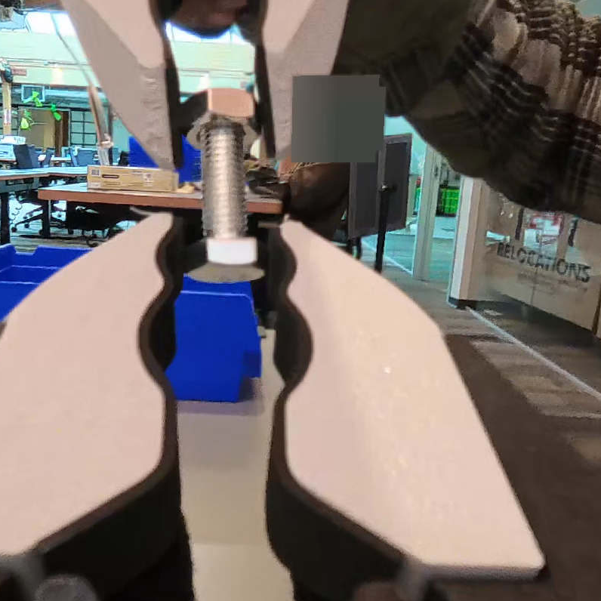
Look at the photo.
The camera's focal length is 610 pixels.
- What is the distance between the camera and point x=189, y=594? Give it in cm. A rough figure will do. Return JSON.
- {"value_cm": 30}
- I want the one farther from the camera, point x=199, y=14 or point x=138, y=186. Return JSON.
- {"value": "point x=138, y=186"}
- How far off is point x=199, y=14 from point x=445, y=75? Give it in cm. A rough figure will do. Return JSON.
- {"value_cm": 16}
